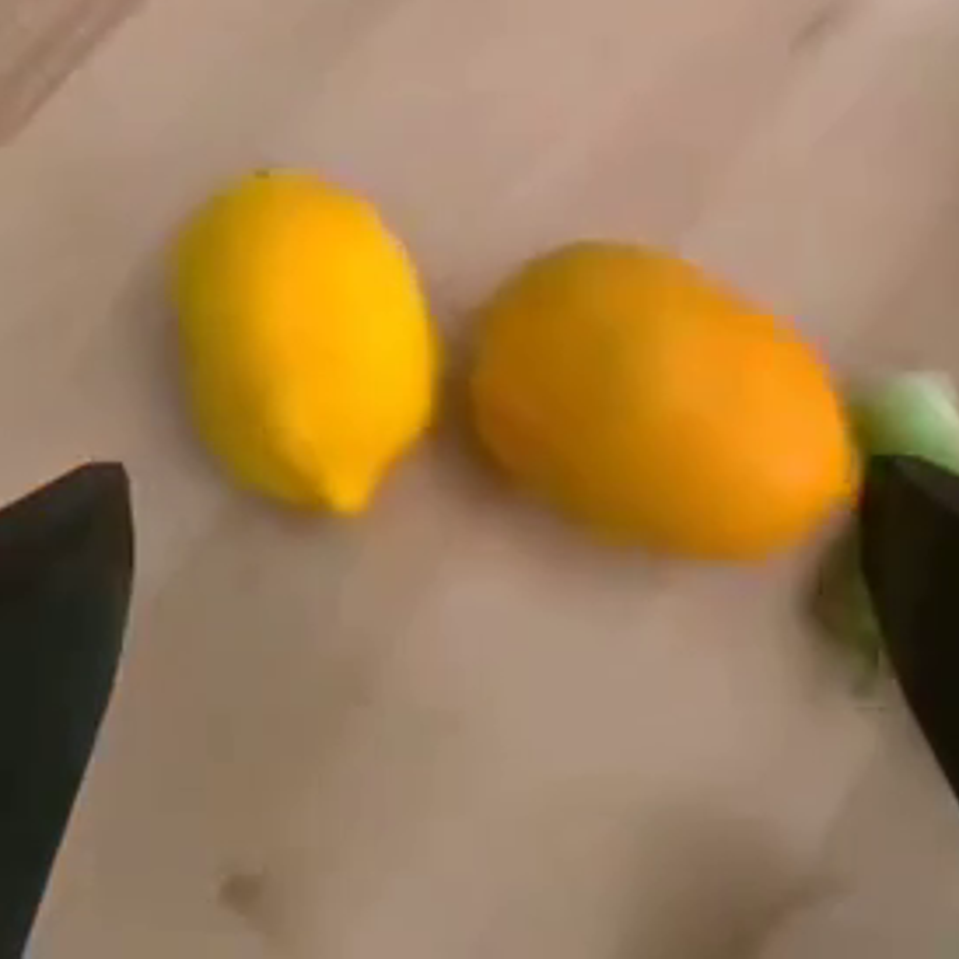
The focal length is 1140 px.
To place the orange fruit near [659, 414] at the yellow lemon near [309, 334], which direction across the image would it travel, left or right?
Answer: left
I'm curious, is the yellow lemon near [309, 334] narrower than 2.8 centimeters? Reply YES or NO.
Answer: NO
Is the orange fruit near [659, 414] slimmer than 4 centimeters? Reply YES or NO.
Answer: NO
